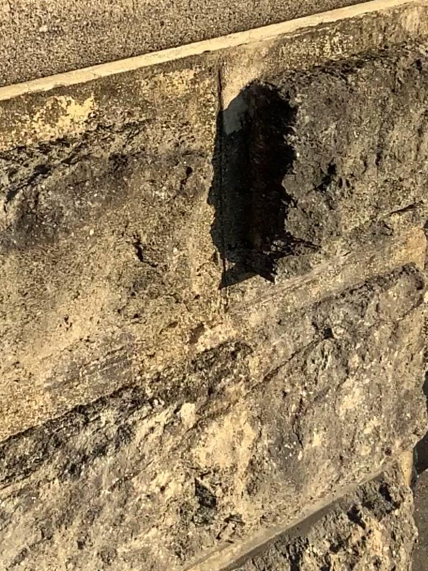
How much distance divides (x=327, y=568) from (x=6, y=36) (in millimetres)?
1231

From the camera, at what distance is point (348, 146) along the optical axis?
132 centimetres

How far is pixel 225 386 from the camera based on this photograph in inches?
55.7

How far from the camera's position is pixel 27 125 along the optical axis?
1076 mm

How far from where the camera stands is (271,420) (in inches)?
58.6

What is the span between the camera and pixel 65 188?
101 centimetres

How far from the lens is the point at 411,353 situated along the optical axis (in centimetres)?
171

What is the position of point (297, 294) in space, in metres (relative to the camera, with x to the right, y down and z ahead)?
(0.14, 0.01, 1.51)

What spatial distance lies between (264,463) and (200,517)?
0.43 ft

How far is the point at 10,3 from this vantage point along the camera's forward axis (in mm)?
864

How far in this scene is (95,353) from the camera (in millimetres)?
1281

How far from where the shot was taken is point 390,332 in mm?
1659

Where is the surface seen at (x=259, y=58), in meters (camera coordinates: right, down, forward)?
(0.07, -0.32, 1.26)

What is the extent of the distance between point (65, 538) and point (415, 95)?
0.82 meters

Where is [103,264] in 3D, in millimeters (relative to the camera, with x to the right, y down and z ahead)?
(-136, -25, 1102)
